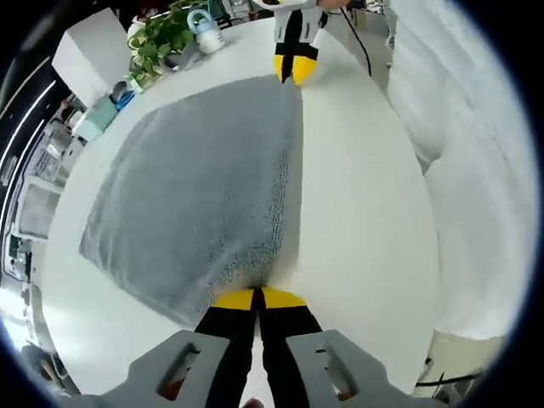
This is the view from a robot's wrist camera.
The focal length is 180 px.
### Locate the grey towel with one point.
column 195, row 188

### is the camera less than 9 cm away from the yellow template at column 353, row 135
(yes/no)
I can't tell, because I don't see any yellow template.

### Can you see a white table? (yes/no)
Yes.

